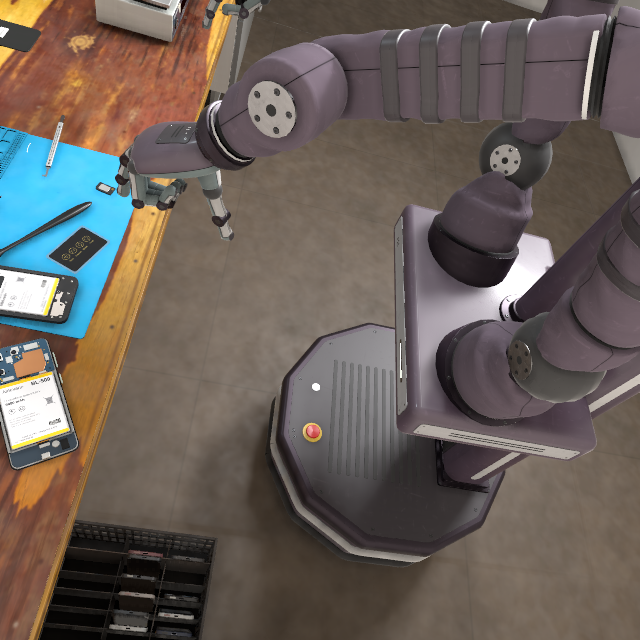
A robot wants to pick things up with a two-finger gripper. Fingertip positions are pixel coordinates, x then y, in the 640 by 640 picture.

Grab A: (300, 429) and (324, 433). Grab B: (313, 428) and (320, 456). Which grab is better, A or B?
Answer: A

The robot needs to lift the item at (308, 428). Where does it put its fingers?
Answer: [[309, 418], [315, 446]]

